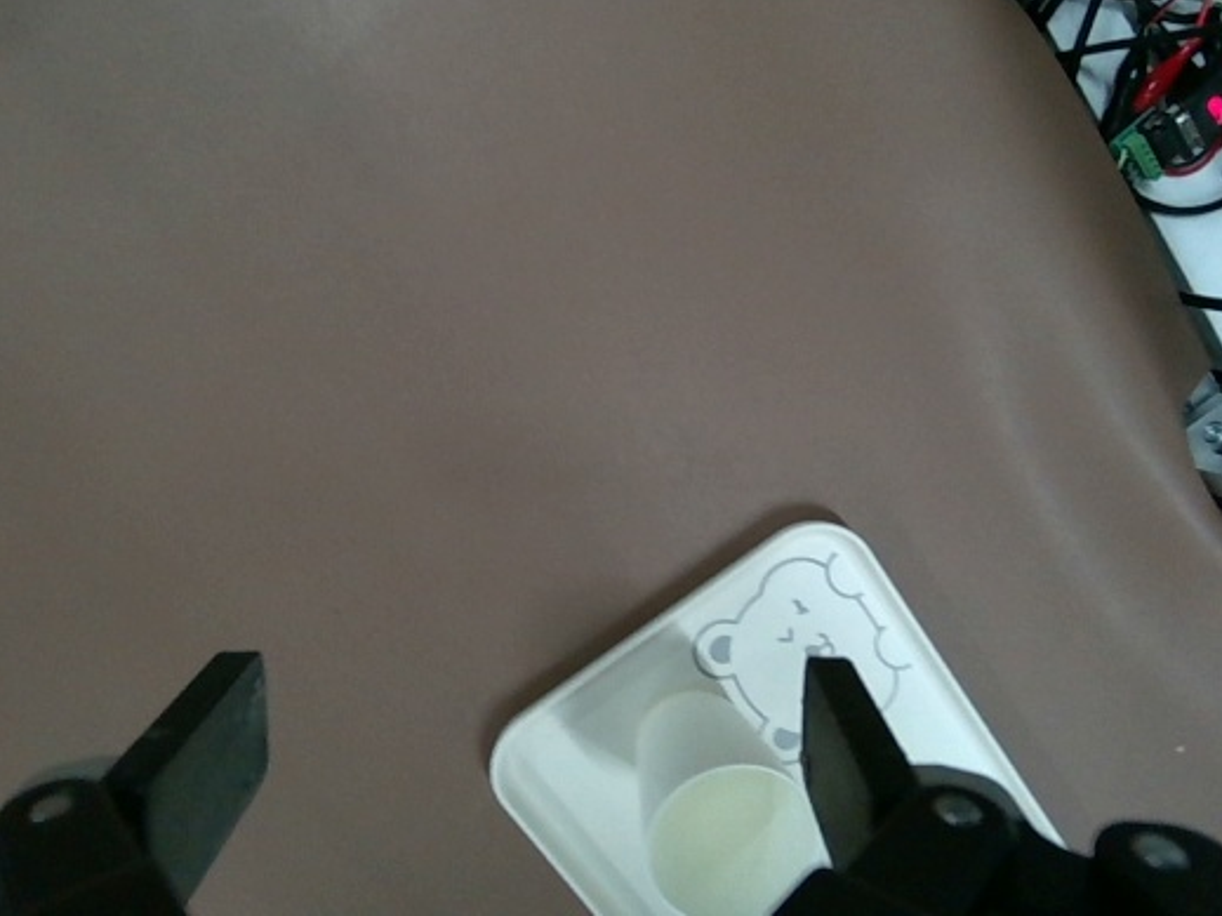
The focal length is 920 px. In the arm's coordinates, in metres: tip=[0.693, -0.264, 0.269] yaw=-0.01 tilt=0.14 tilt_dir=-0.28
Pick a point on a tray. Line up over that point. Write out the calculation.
Tray: pixel (585, 813)
Where the gripper would land: (494, 423)
Offset right in the image ≈ 0.039 m
Offset up in the image ≈ -0.203 m
Image right, in the arm's axes = (cos(yaw), sin(yaw)) = (cos(-0.01), sin(-0.01)) = (1.000, -0.010)
Image up, in the arm's axes = (-sin(yaw), cos(yaw)) = (0.010, 1.000)
Move = offset right × image right + offset up × image up = 0.039 × (1.000, -0.010) + (-0.203) × (0.010, 1.000) = (0.037, -0.203) m
Goal = tip + move = (0.693, -0.264) + (0.037, -0.203) = (0.730, -0.467) m
Distance to move = √(0.037² + (-0.203)²) = 0.206 m
Lined up to begin with (within 0.02 m)? 0.206 ≥ 0.02, so no
